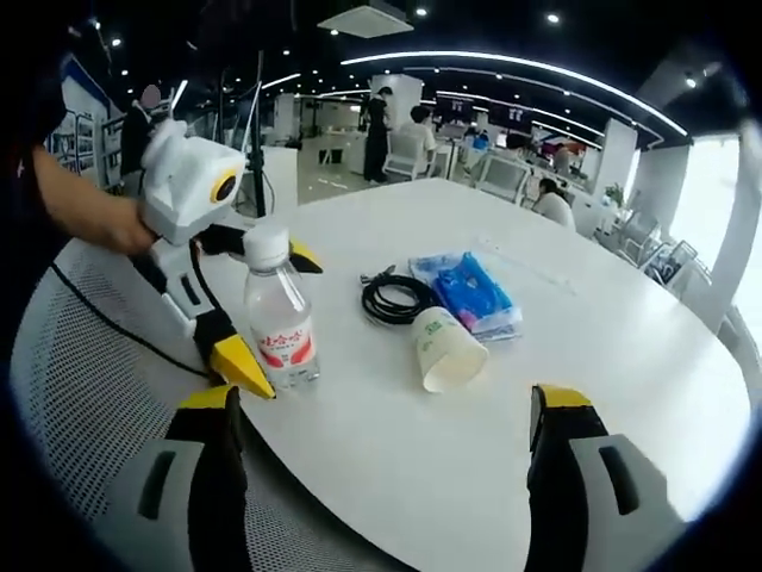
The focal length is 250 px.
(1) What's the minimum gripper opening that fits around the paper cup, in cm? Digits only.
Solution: 6
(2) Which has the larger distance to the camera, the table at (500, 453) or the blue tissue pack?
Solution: blue tissue pack
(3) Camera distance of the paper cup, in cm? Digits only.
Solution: 23
